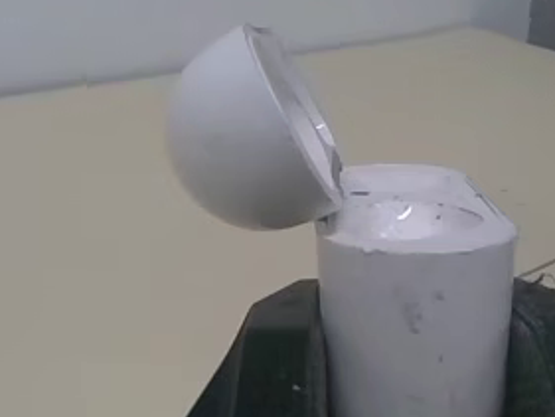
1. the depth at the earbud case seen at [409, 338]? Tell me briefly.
Around 7.2 cm.
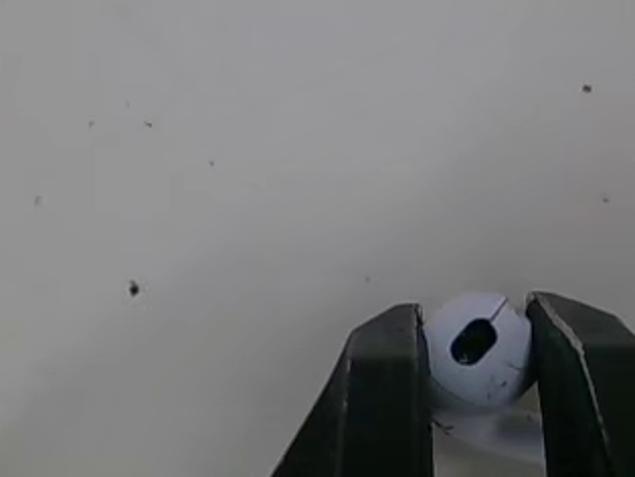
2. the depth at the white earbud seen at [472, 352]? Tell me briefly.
Around 9.3 cm.
